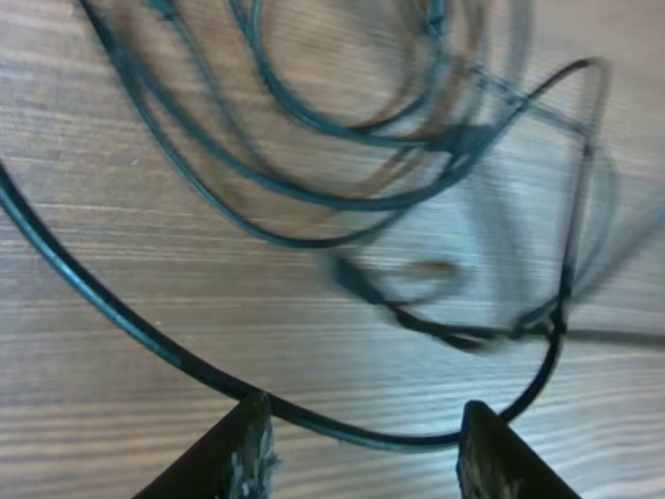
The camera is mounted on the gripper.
Operator: which of the spot at x=563, y=189 and the spot at x=131, y=483 does the camera see from farther away
Robot: the spot at x=563, y=189
Operator: Measure how far the spot at x=256, y=193 and the spot at x=563, y=189 are from each other. (in centimeters)
Robot: 17.2 centimeters
Operator: Compute the depth of the spot at x=584, y=175 in camera coordinates. (in centimeters)
Robot: 28.7 centimeters
Operator: Measure the spot at x=155, y=188 to the spot at x=131, y=483, straight line. (in centimeters)
Robot: 12.3 centimeters
Operator: Please report the distance between the lens and the spot at x=155, y=188. (in centimeters)
Robot: 20.0 centimeters
Operator: Would you say the spot at x=150, y=255 lies more than 10 centimeters from where the camera is? Yes or no?
Robot: yes
Operator: How much is the distance from the spot at x=512, y=150 to the spot at x=584, y=175 in centimeters?
Robot: 5.7 centimeters
Operator: Where along the depth axis is the spot at x=256, y=193, counting from the camera in centimeters?
Robot: 21.6 centimeters
